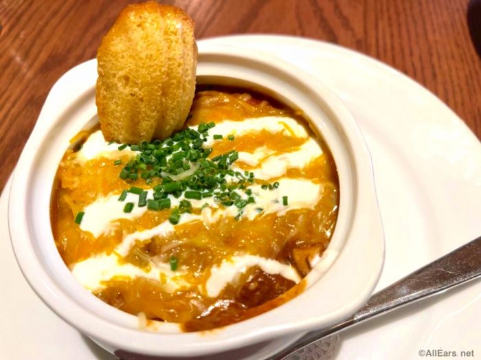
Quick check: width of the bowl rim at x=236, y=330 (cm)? 12.8
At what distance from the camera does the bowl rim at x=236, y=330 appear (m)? 0.199
